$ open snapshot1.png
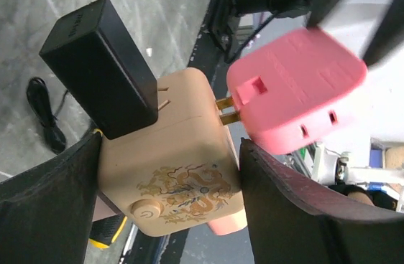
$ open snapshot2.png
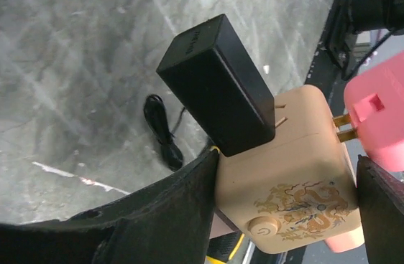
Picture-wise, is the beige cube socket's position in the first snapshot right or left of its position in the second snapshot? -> left
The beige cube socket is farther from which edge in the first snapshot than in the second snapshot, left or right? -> right
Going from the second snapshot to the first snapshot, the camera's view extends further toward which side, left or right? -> right
